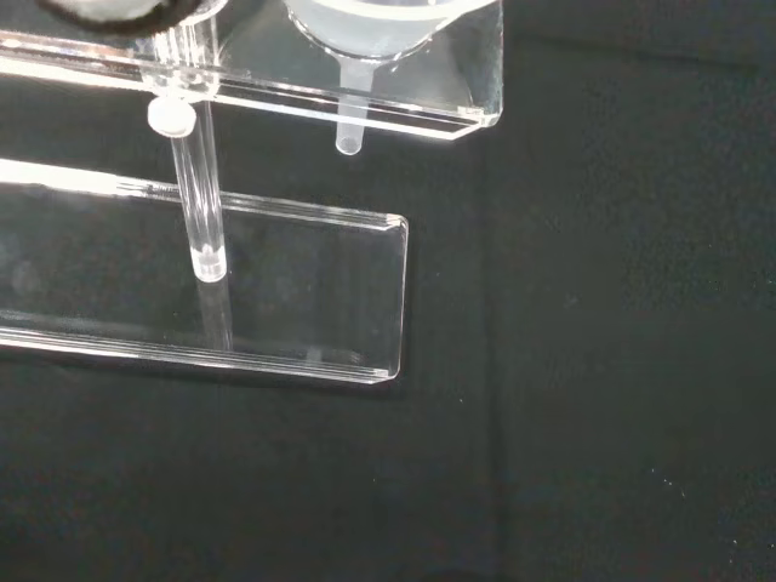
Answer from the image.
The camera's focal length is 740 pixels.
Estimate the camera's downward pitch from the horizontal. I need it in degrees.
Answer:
61
